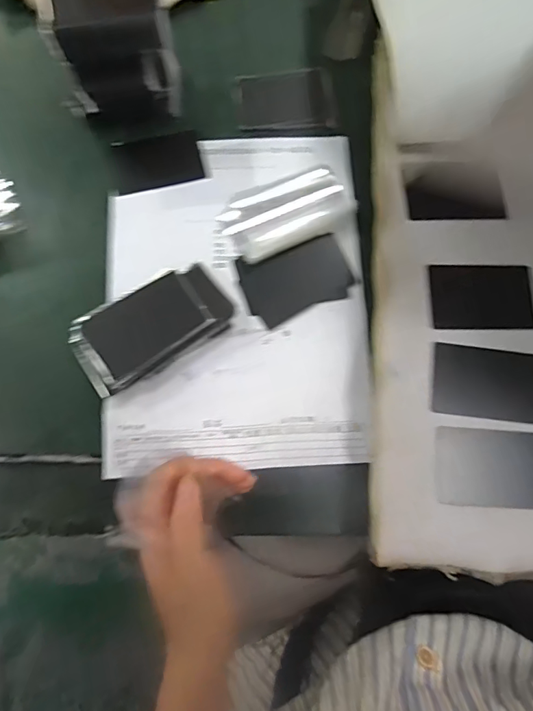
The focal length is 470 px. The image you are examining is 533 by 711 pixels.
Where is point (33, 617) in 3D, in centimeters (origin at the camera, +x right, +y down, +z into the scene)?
(-50.0, 56.2, 102.6)

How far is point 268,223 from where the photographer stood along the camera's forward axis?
417 millimetres

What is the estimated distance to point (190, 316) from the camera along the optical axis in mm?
373

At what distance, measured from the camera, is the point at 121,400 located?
36.9 centimetres

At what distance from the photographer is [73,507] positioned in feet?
1.196

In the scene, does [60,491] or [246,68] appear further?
[246,68]

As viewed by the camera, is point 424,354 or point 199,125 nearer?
point 424,354

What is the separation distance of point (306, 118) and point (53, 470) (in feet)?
1.240

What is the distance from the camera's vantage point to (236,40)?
465mm

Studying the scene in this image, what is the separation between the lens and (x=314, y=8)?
1.555ft

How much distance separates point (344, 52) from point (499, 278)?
26.9 centimetres

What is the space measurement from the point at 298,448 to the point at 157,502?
0.112 m

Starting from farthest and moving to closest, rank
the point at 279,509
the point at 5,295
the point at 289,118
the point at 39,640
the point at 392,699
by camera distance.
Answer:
the point at 39,640
the point at 289,118
the point at 5,295
the point at 279,509
the point at 392,699

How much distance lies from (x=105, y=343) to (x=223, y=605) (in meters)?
0.201

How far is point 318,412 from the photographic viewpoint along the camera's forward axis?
0.370 m

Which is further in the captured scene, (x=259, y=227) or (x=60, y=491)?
(x=259, y=227)

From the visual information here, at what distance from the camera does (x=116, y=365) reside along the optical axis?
360 mm

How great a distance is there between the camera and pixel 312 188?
0.423 meters

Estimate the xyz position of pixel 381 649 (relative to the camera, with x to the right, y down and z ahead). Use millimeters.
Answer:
(80, 203, 320)

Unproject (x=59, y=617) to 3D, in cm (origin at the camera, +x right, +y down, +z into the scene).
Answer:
(-44.8, 56.8, 103.4)

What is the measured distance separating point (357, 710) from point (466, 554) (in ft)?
0.389

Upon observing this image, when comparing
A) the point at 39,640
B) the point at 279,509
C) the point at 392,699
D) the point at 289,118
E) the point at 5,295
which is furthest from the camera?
the point at 39,640

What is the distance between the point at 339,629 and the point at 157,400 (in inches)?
11.13
